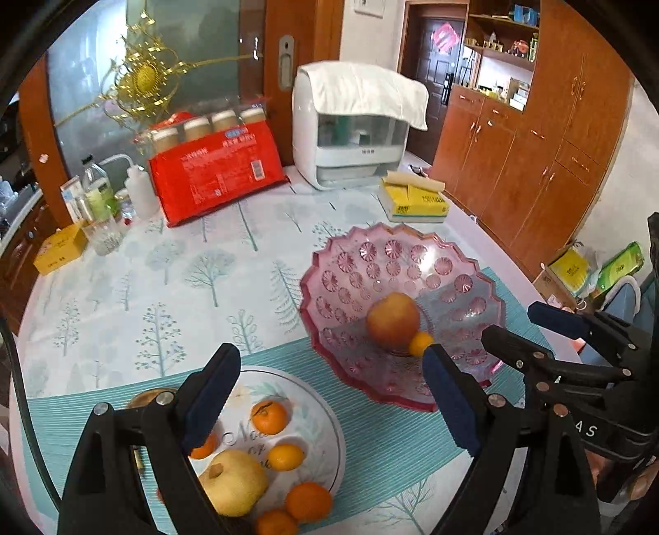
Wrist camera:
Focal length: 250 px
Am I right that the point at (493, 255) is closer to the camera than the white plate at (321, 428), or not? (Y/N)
N.
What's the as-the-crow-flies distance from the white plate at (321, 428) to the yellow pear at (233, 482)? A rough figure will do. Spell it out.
Twelve centimetres.
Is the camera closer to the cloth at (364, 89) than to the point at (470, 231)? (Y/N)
Y.
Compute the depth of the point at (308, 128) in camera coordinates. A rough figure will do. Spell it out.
Forty-five centimetres.
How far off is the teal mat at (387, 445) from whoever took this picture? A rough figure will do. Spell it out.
Twenty-four centimetres.
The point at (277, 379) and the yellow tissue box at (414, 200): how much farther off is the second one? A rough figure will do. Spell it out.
Nineteen centimetres.
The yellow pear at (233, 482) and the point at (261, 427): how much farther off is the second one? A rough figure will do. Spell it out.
Seven centimetres.
